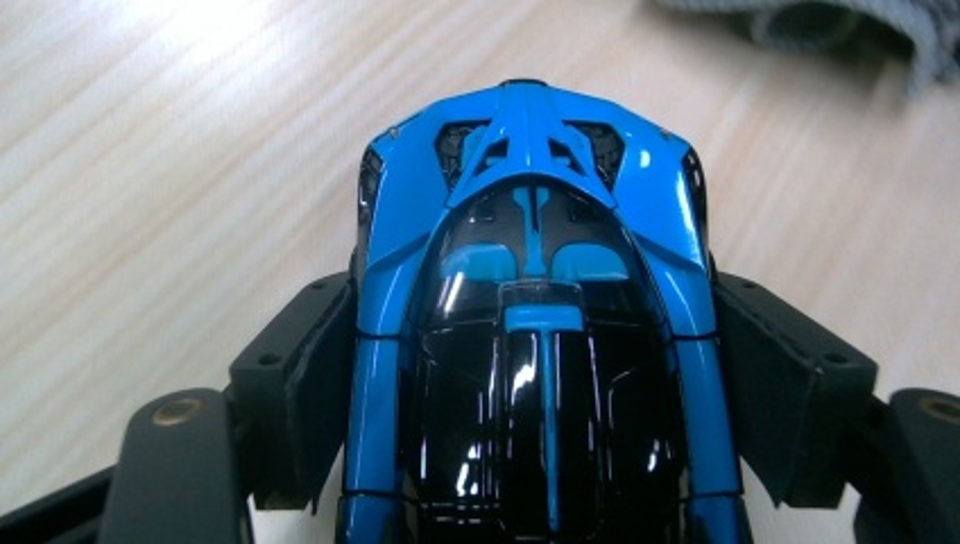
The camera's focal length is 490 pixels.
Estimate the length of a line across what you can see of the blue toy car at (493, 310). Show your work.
Physical span ≈ 5.6 cm
Opposite edges: (358, 310), (712, 310)
Apparent span = 712 − 358 = 354 px
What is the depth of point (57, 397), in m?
0.102
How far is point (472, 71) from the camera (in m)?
0.133
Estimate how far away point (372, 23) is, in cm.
13.9
